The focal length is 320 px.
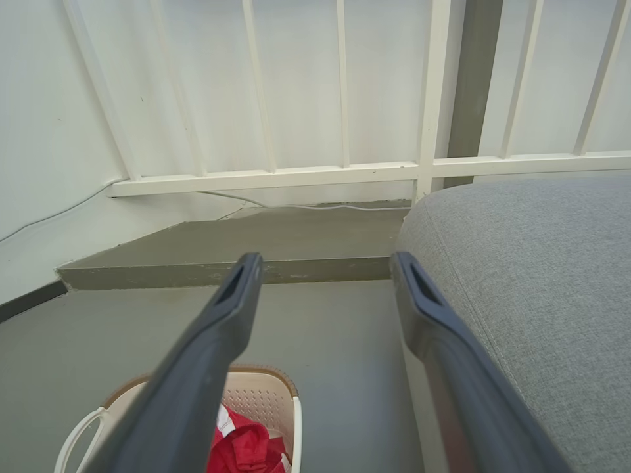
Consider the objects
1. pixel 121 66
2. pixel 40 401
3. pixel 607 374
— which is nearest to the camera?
pixel 607 374

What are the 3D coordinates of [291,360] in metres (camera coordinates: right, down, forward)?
(-0.049, 0.254, 0.656)

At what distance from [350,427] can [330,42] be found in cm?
95.8

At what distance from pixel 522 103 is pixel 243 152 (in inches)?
32.62

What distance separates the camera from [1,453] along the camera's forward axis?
528mm

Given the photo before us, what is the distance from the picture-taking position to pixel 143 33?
82.2 centimetres

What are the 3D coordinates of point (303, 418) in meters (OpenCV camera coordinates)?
(-0.020, 0.314, 0.551)

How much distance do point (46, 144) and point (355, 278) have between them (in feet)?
2.789

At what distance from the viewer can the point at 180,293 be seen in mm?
868

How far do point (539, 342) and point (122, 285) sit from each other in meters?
0.976

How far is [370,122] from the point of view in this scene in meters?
1.028

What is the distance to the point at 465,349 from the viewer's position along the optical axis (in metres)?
0.071

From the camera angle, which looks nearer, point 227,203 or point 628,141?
point 628,141

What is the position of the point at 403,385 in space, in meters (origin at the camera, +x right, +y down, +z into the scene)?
(0.162, 0.275, 0.587)

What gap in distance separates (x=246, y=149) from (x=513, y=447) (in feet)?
3.684

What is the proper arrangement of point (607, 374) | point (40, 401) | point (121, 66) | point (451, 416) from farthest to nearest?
point (121, 66), point (40, 401), point (607, 374), point (451, 416)

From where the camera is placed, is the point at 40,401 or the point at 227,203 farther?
the point at 227,203

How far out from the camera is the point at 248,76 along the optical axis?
974 mm

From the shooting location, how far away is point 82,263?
899 millimetres

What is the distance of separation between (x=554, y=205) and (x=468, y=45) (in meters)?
0.688

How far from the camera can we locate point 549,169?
81.2 centimetres

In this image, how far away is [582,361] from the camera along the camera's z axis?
0.762ft
